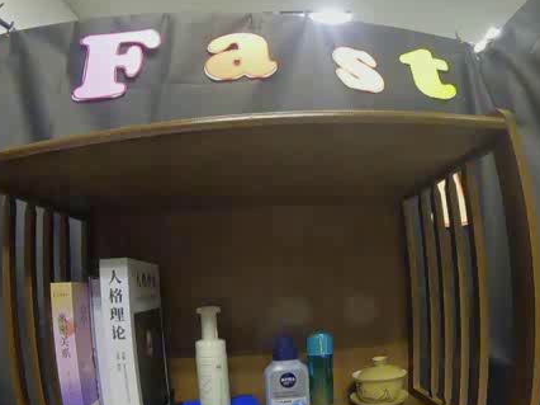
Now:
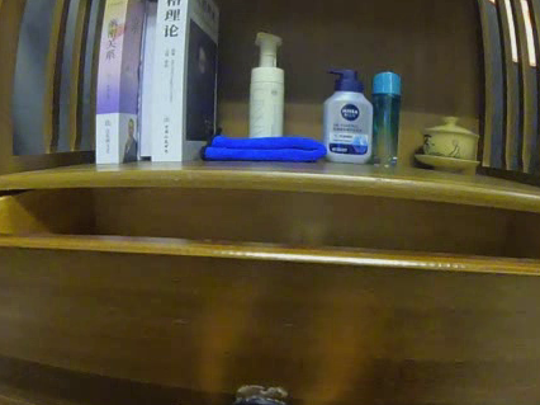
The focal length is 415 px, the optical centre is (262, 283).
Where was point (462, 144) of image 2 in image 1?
[391, 387]
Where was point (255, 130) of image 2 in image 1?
[205, 402]
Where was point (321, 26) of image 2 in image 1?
[253, 262]
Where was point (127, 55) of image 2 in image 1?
[81, 351]
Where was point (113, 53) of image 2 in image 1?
[68, 351]
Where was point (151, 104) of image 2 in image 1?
[111, 401]
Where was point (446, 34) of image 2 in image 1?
[373, 260]
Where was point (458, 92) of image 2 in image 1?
[386, 318]
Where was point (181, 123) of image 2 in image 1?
out of view
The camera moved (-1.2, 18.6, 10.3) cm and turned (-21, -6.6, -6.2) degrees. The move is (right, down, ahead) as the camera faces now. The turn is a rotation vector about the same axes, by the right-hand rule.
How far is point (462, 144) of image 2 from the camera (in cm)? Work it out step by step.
Same point in image 1: (391, 387)
Lens distortion: too large to triangulate
Depth by eye ≈ 46.3 cm
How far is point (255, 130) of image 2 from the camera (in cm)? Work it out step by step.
Same point in image 1: (205, 402)
Lens distortion: too large to triangulate
Depth by eye ≈ 49.3 cm
